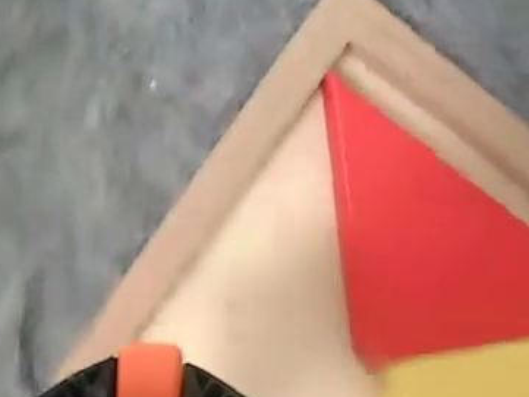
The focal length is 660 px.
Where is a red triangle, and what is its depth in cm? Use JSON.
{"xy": [441, 248], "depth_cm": 15.7}
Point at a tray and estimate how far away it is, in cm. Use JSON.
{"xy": [202, 194], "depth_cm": 15.7}
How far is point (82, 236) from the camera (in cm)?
16.5
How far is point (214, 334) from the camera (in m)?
0.167
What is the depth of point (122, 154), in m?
0.162
